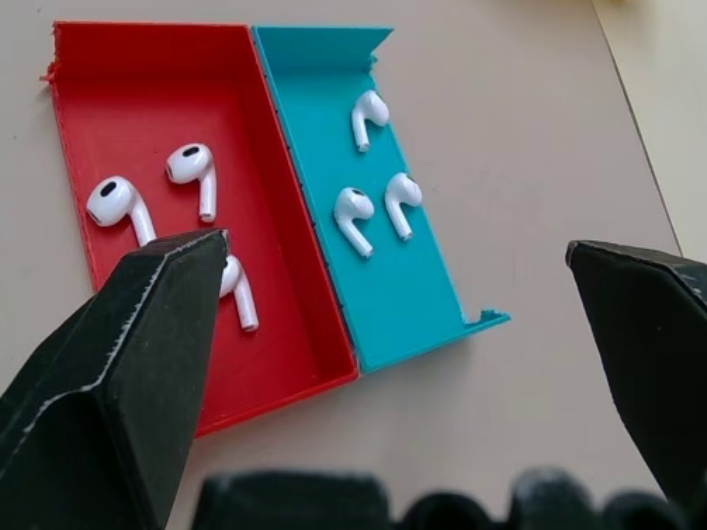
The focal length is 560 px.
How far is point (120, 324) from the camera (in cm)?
6.4
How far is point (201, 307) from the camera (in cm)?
8.7
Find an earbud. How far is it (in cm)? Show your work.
Location: (114, 198)
Opposite edges: (104, 226), (143, 200)
Span in the image = √((143 − 104)² + (226 − 200)²) = 47 px
Real span ≈ 1.5 cm
Depth = focal length × real span / span in the image = 560 × 1.5 / 47 = 17.9 cm
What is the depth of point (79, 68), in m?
0.202
